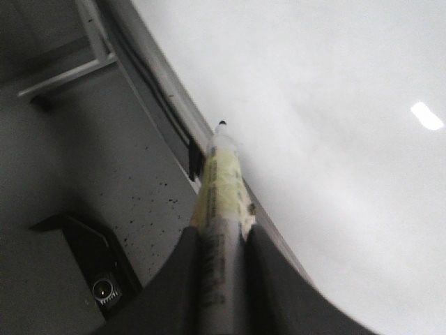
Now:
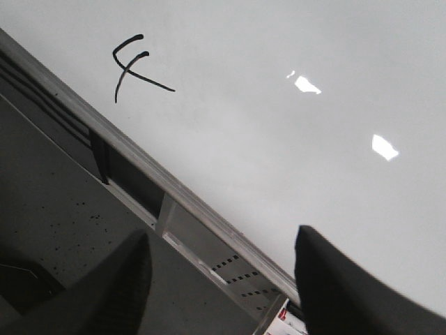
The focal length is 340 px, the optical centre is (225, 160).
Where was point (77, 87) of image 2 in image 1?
[194, 94]
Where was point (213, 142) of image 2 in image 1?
[343, 208]
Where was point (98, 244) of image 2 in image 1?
[169, 229]
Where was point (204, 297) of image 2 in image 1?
hidden
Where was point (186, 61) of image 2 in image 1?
[338, 97]
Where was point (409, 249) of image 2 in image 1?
out of view
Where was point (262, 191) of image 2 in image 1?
[395, 294]
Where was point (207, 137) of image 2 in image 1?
[336, 198]
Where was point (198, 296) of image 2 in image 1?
hidden
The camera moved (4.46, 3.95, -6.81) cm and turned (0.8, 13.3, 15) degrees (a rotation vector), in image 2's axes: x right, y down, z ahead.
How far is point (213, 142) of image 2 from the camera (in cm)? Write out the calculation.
In image 1: (343, 208)
Lens distortion: small
Without the rotation = (343, 208) rotated by (-0.8, -13.3, -15) degrees = (269, 190)
Shift in x = 269 − 213 = 56 px
Pixels from centre = 269 − 225 = 44 px
Depth = (focal length × move right − pixels from centre × move ahead) / shift = (340 × 4.46 − 44 × (-6.81)) / 56 = (1516.4 − (-299.64)) / 56 = 1816.04 / 56 = 32.4 cm
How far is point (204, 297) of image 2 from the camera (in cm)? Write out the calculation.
In image 1: hidden, so can't triangulate
Estimated depth ≈ 110.8 cm
